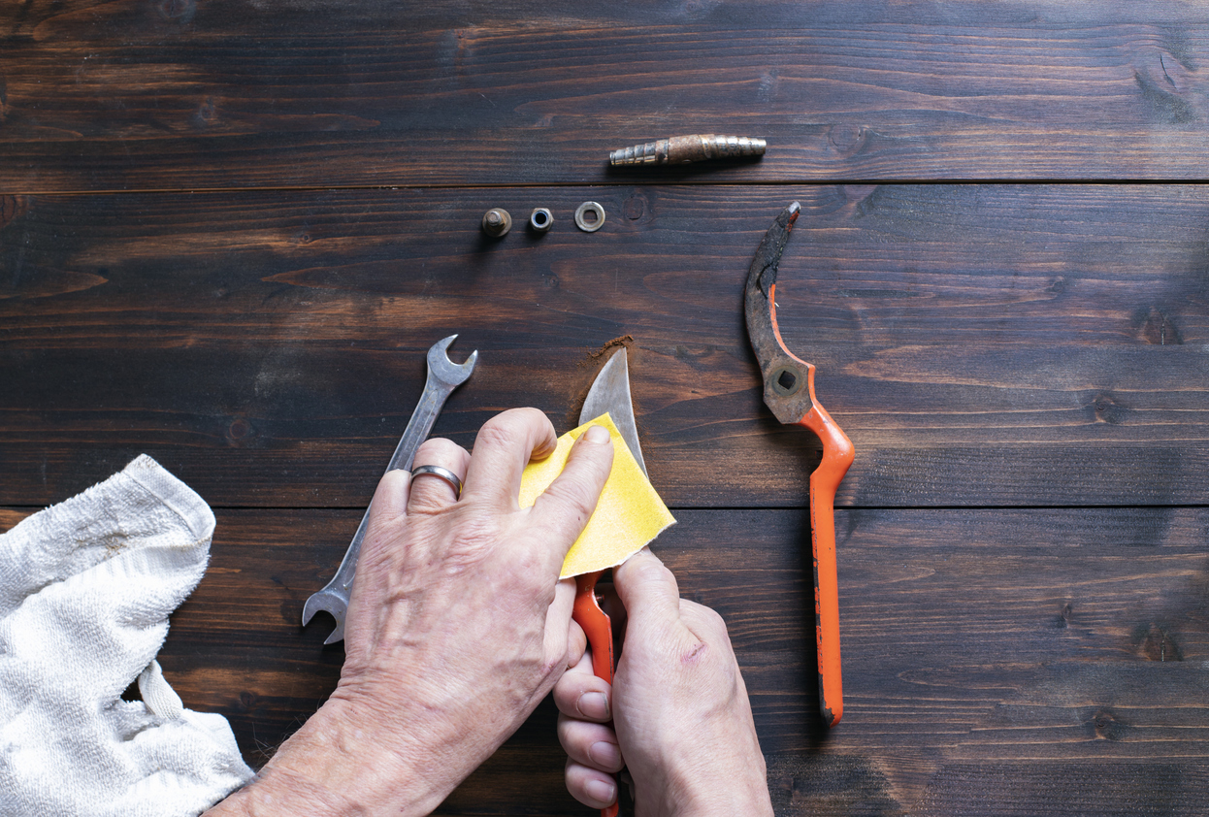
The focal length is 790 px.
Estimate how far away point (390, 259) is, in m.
0.35
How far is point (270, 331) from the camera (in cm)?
35.4
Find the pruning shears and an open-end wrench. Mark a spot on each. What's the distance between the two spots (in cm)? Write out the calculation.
Pruning shears: at (834, 444), depth: about 32.7 cm
Open-end wrench: at (399, 461), depth: about 34.1 cm
Offset in the image plane: about 18.5 cm
Depth offset = 34.1 - 32.7 = 1.4 cm
Straight-line distance = sqrt(offset in the image plane^2 + depth offset^2) = sqrt(18.5^2 + 1.4^2) = 18.6 cm
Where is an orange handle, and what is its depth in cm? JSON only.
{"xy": [826, 557], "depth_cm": 32.7}
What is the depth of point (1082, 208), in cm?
35.1
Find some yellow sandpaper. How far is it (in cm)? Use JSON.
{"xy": [613, 509], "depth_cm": 30.9}
